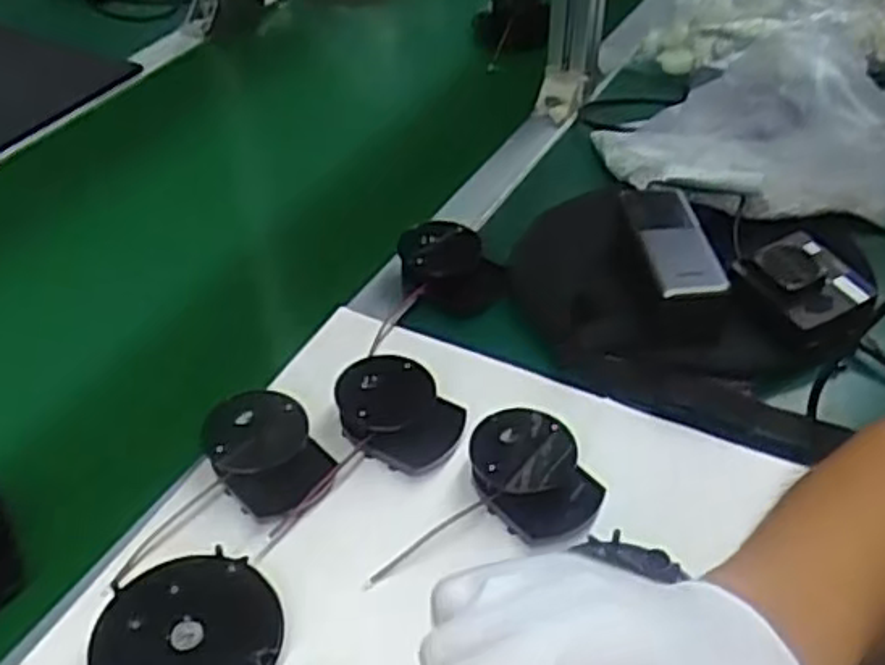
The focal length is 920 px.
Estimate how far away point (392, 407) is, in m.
0.566
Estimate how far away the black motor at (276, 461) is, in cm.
56.0
